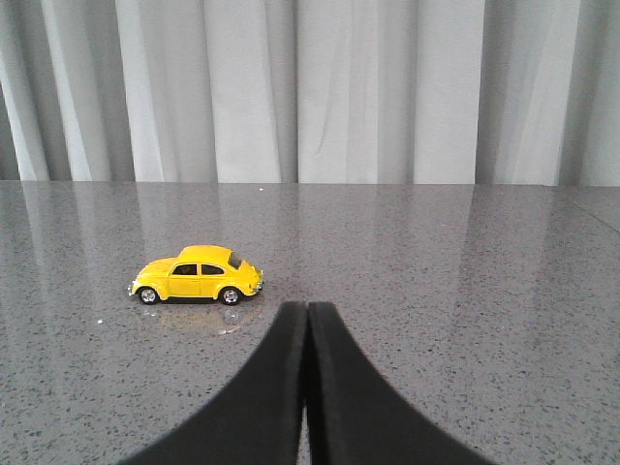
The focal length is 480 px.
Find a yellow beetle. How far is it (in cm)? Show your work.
Position in the image: (211, 271)
Edges: (139, 274), (262, 275)
Size in the image = √((262 − 139)² + (275 − 274)²) = 123 px
Actual size ≈ 10.2 cm
Depth = focal length × actual size ÷ size in the image = 480 × 10.2 ÷ 123 = 39.8 cm
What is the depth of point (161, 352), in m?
0.335
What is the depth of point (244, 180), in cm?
76.5
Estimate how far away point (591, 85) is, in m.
0.701
